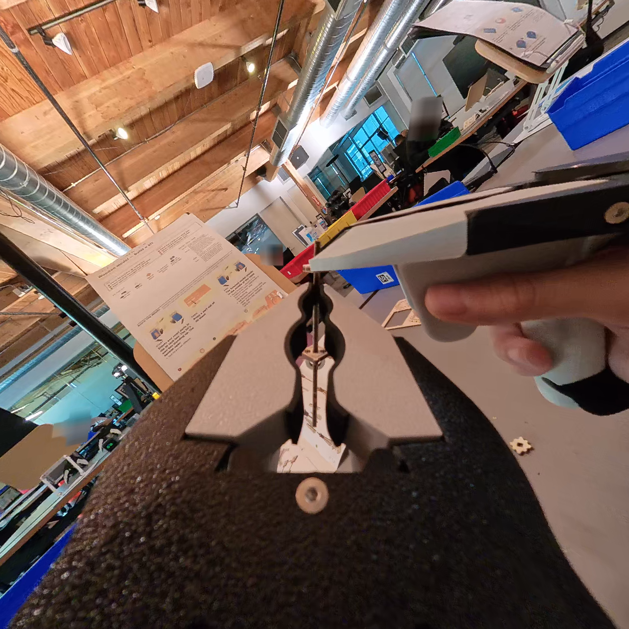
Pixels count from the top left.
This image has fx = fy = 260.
Quick one: depth of point <104, 198> in centimeters?
Answer:
The camera sees point <104, 198> at a depth of 368 centimetres.
Estimate depth: point <227, 269>. In centimeters, please.
Answer:
Point <227, 269> has a depth from the camera of 61 centimetres.
Depth estimate for point <10, 543>, please. In centimeters, please.
Answer:
As far as I can tell, point <10, 543> is 144 centimetres from the camera.
